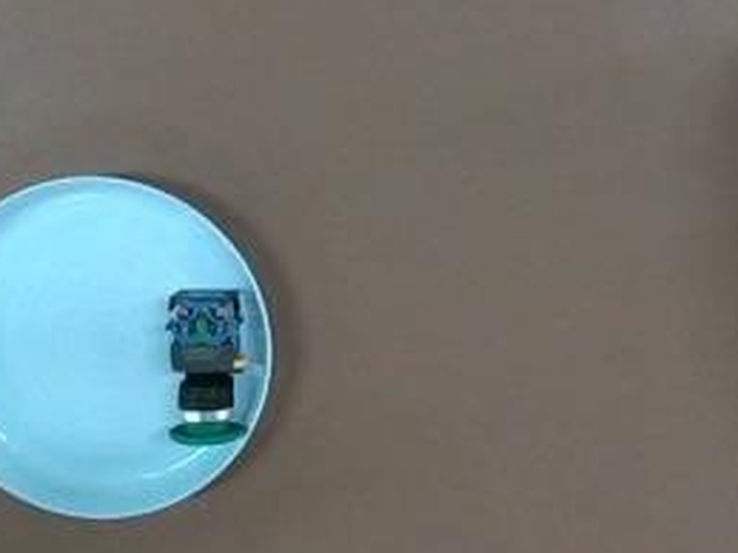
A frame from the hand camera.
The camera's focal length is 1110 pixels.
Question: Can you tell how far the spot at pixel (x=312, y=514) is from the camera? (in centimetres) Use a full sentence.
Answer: Looking through the camera, the spot at pixel (x=312, y=514) is about 62.5 centimeters away.

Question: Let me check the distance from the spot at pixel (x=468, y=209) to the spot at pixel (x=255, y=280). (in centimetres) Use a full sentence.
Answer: The real-world distance between the spot at pixel (x=468, y=209) and the spot at pixel (x=255, y=280) is approximately 11.8 centimeters.

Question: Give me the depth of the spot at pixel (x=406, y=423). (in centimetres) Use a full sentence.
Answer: The range from the camera to the spot at pixel (x=406, y=423) is 61.2 centimeters.

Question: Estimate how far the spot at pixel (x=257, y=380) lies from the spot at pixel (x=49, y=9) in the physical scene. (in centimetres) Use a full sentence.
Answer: As the crow flies, the spot at pixel (x=49, y=9) to the spot at pixel (x=257, y=380) is 22.4 centimeters.

